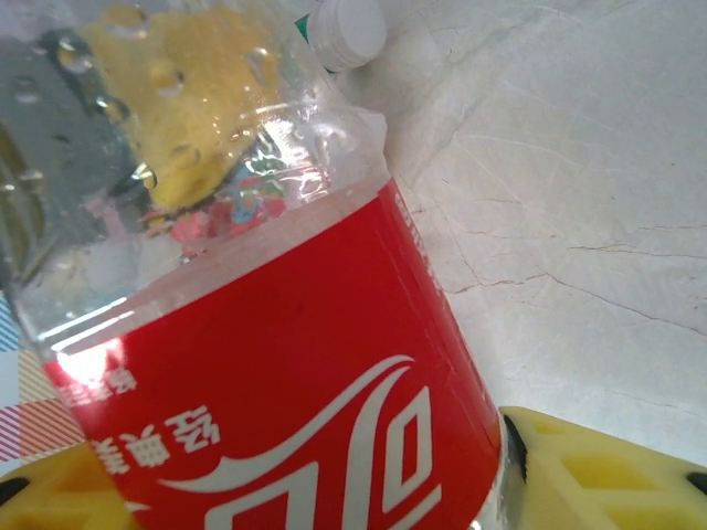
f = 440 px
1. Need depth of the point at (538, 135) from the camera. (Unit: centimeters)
19.9 centimeters
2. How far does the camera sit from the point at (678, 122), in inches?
6.3 inches
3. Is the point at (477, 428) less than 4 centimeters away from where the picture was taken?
No
